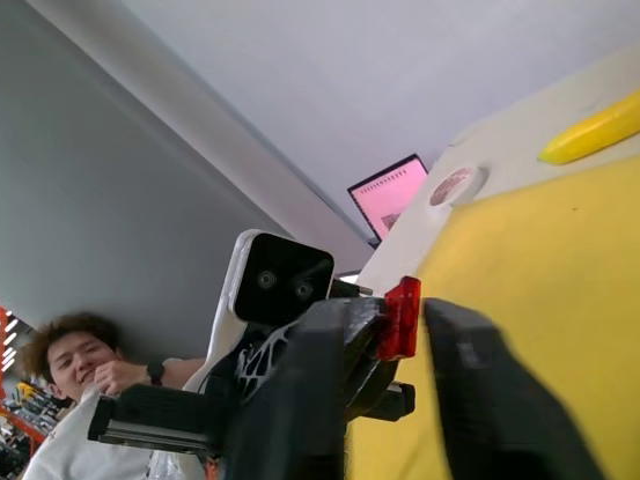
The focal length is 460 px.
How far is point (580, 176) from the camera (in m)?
0.43
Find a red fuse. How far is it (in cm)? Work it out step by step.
Position in the image: (399, 317)
Endpoints: (395, 359), (403, 278)
Size in pixels = sqrt((403 - 395)^2 + (359 - 278)^2) = 81 px
Actual size ≈ 1.8 cm
Depth = focal length * actual size / size in pixels = 460 * 1.8 / 81 = 10.2 cm
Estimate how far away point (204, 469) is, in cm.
16.2
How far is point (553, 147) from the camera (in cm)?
50.8
